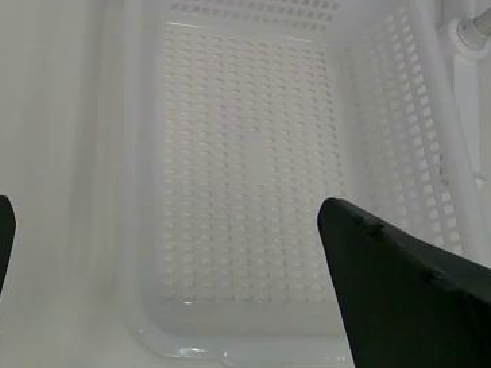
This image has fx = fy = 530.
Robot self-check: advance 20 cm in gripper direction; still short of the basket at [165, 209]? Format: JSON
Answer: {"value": false}
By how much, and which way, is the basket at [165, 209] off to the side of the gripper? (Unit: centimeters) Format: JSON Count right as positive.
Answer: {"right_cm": -0.9}
